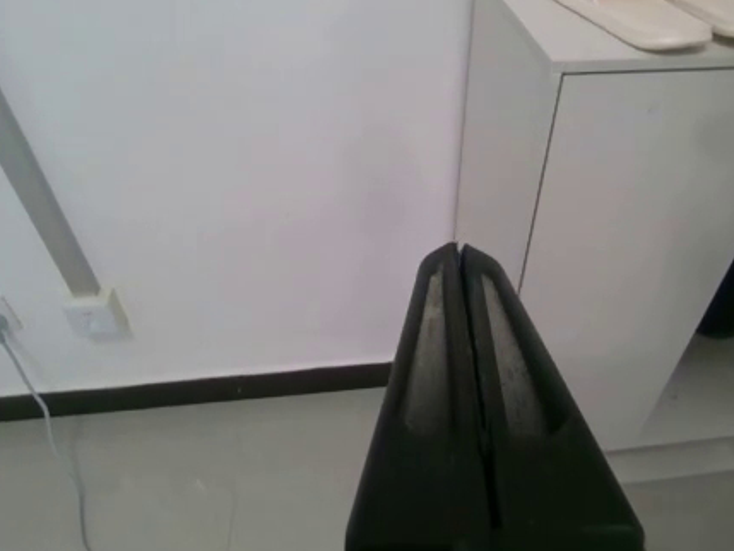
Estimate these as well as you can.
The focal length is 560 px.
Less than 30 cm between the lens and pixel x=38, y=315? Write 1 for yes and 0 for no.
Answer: 0
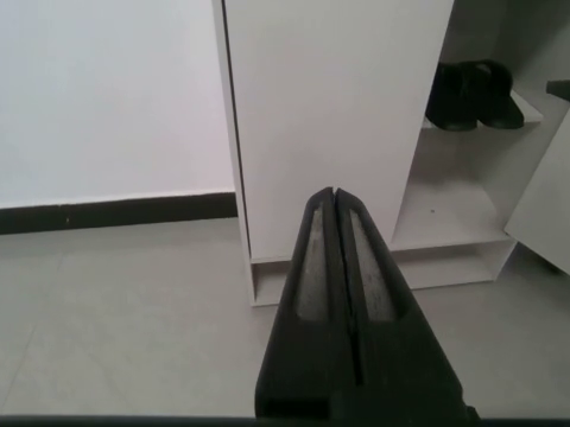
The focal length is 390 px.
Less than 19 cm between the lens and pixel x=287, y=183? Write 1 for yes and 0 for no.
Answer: 0
